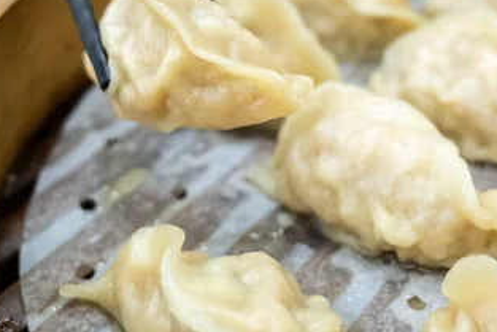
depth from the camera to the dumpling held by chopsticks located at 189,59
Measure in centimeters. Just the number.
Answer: 28.4
